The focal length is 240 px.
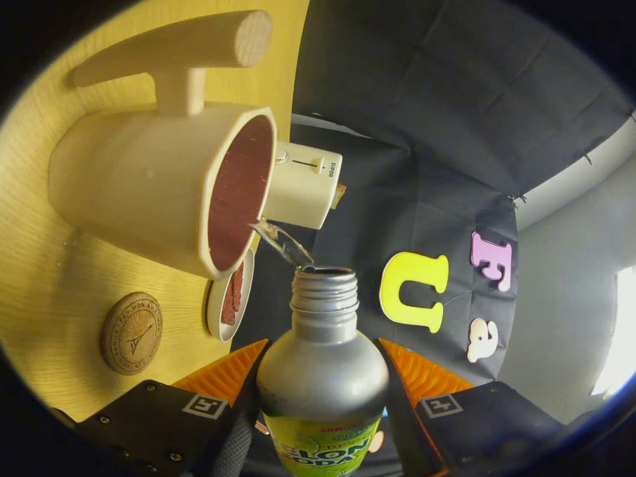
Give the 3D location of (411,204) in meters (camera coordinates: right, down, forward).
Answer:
(0.387, -0.164, 0.941)

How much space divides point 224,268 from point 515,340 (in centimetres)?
236.5

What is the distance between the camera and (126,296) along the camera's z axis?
0.142 m

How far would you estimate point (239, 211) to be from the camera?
0.125 m

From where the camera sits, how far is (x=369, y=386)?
8.4 centimetres

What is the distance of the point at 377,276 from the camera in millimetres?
794

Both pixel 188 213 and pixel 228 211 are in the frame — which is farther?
pixel 228 211

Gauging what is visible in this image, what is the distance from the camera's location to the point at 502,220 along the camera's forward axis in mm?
1093

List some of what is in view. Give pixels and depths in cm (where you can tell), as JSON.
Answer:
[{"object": "round cork coaster", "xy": [131, 332], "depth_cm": 14.1}, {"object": "cream wooden cup", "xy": [159, 183], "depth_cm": 5.6}, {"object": "pale wooden table", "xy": [63, 283]}, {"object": "silver juice bottle", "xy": [321, 371], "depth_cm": 8.6}]

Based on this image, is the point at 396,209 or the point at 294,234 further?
the point at 396,209

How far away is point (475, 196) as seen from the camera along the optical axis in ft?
3.549

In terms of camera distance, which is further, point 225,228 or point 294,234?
point 294,234

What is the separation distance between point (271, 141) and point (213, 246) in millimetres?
68

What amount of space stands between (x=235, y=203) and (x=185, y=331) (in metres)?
0.246

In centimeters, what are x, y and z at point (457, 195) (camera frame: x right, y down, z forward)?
(69.0, -25.5, 104.4)

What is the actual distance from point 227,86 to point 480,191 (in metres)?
1.362

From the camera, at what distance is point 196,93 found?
5.4cm

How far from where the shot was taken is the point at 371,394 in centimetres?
8.2
